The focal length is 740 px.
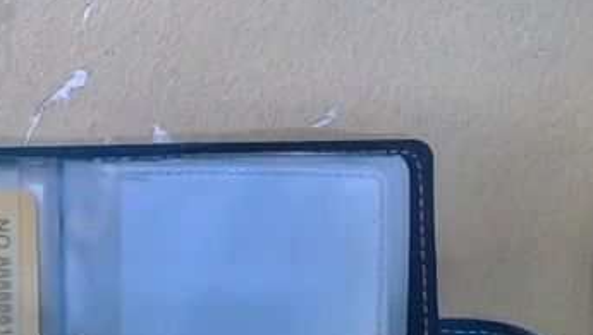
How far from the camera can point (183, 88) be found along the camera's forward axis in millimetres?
155

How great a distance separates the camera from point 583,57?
7.64 inches

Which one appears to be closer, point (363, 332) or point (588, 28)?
point (363, 332)

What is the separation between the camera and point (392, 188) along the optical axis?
0.161 meters

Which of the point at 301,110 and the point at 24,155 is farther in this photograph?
the point at 301,110

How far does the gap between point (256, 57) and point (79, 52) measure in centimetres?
3.7

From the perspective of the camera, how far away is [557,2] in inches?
7.54

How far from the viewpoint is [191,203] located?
14.3cm

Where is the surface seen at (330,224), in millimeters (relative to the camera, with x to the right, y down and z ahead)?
(6, 12, 152)

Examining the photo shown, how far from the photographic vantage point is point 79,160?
0.141 meters

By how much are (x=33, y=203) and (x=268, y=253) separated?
4.7 centimetres

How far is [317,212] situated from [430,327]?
4.1 cm

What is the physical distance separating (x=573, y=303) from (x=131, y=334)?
0.364ft

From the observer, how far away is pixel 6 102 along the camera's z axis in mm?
141

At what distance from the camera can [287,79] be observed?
0.540 feet

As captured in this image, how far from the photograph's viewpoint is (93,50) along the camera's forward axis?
14.8 cm

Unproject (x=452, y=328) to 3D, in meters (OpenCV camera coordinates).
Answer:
(0.035, 0.037, 0.175)

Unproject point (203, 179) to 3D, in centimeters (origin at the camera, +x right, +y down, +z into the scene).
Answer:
(-1.8, 0.2, 14.4)

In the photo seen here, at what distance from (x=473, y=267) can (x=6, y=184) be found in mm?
109

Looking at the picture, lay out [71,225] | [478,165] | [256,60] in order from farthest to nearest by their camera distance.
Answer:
1. [478,165]
2. [256,60]
3. [71,225]

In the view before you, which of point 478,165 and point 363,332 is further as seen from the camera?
point 478,165

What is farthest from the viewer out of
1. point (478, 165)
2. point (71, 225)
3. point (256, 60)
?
point (478, 165)

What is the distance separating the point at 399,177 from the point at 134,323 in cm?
6.4
